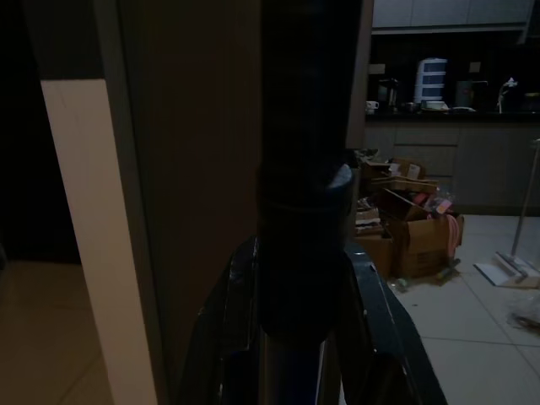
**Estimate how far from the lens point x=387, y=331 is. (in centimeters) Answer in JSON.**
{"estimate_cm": 6.7}

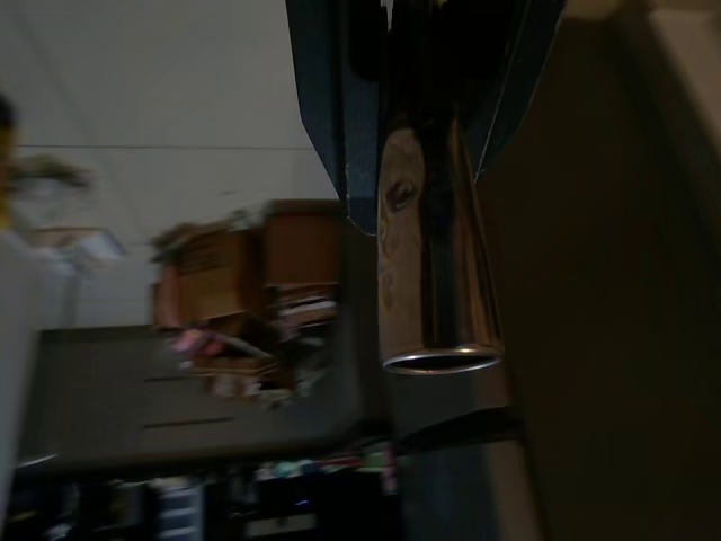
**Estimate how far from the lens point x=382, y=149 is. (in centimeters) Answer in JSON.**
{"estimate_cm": 6.9}

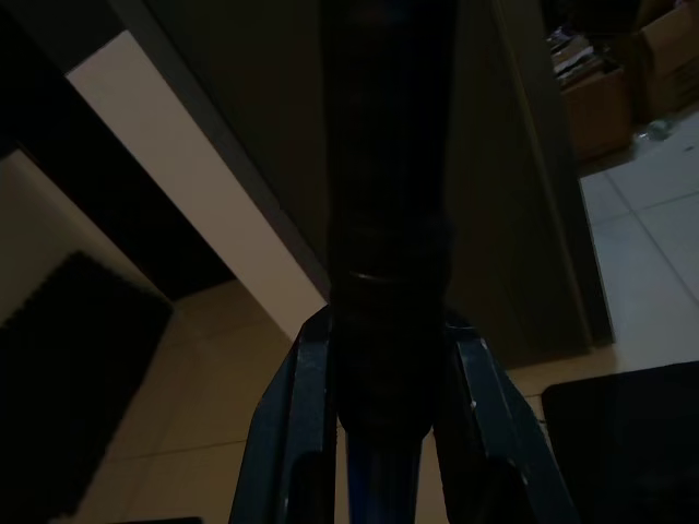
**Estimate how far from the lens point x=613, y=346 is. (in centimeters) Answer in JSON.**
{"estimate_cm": 93.2}

